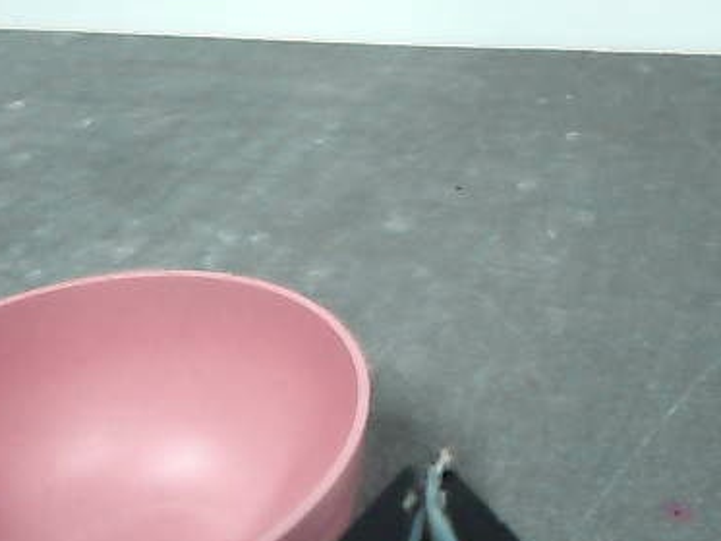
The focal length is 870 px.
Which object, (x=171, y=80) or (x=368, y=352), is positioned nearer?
(x=368, y=352)

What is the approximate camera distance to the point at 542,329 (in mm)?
380

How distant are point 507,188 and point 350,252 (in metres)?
0.113

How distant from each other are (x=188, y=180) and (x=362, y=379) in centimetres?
34.4

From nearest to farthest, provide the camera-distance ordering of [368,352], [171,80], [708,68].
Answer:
[368,352] → [708,68] → [171,80]

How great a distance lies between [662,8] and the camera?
71.2 centimetres

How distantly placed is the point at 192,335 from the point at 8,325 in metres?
0.056

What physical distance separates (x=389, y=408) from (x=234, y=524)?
0.086 metres

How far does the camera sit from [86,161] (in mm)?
588

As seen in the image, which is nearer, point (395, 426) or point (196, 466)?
point (196, 466)

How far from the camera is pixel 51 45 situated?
83.9 cm

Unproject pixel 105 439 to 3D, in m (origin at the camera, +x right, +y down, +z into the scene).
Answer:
(-0.084, 0.056, 0.294)

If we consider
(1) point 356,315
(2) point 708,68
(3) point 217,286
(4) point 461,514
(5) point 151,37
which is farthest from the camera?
(5) point 151,37

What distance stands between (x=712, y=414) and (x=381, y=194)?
0.249m

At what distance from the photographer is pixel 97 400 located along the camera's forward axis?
0.295 meters

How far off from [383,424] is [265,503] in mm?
71

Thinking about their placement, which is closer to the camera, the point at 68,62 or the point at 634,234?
the point at 634,234

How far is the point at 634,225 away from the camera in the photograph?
460 millimetres

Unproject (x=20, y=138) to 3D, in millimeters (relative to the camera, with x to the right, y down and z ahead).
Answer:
(-234, -91, 631)

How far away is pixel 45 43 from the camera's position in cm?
84.8

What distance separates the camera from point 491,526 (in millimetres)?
106

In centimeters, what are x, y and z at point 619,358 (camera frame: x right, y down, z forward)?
(10.8, 3.7, 35.7)

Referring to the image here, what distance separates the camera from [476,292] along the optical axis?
0.412 m
